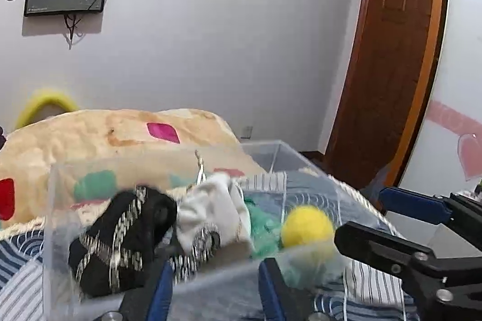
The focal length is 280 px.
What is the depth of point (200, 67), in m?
1.510
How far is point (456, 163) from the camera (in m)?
0.914
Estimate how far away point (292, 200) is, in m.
0.335
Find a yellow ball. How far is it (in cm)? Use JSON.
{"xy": [305, 225], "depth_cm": 21.1}
